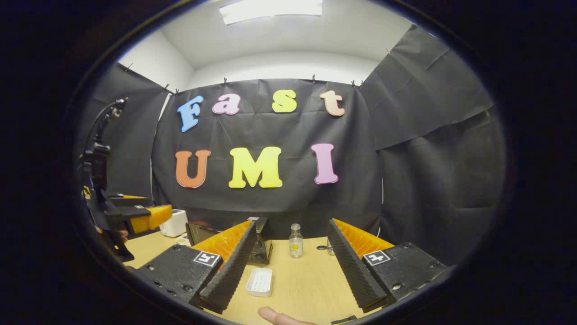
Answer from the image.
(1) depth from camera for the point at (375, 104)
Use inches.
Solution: 34.7
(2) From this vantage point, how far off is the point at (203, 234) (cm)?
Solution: 45.3
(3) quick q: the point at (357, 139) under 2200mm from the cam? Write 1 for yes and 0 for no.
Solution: 1
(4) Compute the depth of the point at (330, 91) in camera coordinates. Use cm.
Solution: 104.2
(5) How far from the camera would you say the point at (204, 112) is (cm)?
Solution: 95.0
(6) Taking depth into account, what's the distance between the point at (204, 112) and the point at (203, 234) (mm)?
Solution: 1006
